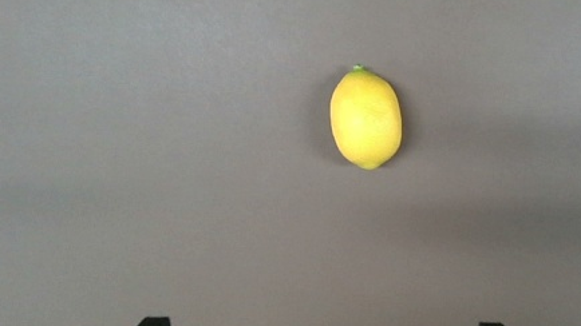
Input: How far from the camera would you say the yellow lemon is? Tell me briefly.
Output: Along the camera's viewing axis, the yellow lemon is 445 millimeters out.
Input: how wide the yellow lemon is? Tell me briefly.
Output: Side to side, the width of the yellow lemon is about 61 millimeters.
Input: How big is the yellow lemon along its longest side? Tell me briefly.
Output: Physically, the yellow lemon is about 89 millimeters in length.
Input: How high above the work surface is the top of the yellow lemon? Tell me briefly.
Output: The top of the yellow lemon is 50 millimeters above the work surface.
